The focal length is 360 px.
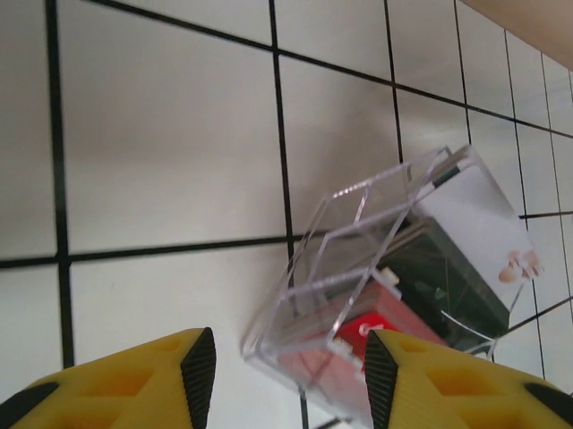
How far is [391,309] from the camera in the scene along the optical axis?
0.144 meters

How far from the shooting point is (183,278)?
5.82 inches

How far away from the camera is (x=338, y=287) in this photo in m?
0.149

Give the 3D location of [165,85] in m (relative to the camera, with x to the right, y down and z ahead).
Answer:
(-0.051, -0.056, 0.150)

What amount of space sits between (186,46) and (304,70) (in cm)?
6.9

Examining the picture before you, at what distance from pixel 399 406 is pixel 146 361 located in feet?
0.170

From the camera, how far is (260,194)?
174 mm

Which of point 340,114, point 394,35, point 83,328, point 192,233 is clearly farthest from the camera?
point 394,35

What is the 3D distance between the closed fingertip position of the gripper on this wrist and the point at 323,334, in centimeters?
4.9

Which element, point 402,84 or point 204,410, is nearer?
point 204,410

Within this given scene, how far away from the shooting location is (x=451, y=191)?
157 millimetres

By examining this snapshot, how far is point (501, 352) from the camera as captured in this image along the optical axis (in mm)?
305

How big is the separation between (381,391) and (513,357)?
1.023 feet

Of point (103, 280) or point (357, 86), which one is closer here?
point (103, 280)

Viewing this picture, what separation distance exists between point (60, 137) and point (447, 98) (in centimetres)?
27.4

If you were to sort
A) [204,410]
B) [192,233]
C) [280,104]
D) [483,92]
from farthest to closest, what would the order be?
[483,92] → [280,104] → [192,233] → [204,410]

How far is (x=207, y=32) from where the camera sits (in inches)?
6.45

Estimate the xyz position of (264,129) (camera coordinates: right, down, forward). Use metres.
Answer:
(-0.010, -0.044, 0.178)

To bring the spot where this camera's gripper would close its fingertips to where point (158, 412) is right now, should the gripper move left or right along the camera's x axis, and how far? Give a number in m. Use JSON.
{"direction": "left", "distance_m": 0.023}

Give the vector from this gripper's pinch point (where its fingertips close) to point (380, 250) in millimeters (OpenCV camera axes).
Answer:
(38, -20, 51)

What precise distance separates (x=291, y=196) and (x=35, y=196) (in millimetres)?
110

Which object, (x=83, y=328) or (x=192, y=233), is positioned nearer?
(x=83, y=328)

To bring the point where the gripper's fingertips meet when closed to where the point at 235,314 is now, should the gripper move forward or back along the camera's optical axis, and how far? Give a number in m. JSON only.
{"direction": "forward", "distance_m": 0.067}

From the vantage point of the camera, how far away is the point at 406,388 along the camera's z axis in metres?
0.065

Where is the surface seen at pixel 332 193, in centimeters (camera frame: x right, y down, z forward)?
(2.7, -1.3, 20.2)

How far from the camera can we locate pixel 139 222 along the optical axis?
140 millimetres
